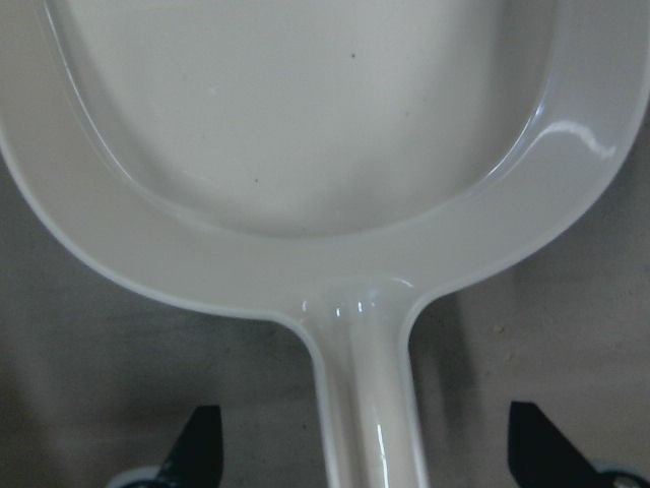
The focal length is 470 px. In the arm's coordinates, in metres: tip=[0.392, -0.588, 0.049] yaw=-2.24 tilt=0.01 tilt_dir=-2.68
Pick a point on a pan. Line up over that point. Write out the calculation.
Pan: pixel (312, 167)
Spot straight below the gripper: (354, 368)
Gap right in the image ≈ -0.017 m
Gap up in the image ≈ 0.086 m
Image right, in the arm's axes = (cos(yaw), sin(yaw)) = (cos(-2.24), sin(-2.24)) = (-0.620, -0.784)
Image up, in the arm's axes = (-sin(yaw), cos(yaw)) = (0.784, -0.620)
Move = gap right × image right + gap up × image up = -0.017 × (-0.620, -0.784) + 0.086 × (0.784, -0.620) = (0.078, -0.040) m
Goal = tip + move = (0.392, -0.588) + (0.078, -0.040) = (0.470, -0.628) m
Distance to move = √(0.078² + (-0.040)²) = 0.088 m
Lined up to begin with (within 0.02 m)? 0.088 ≥ 0.02, so no
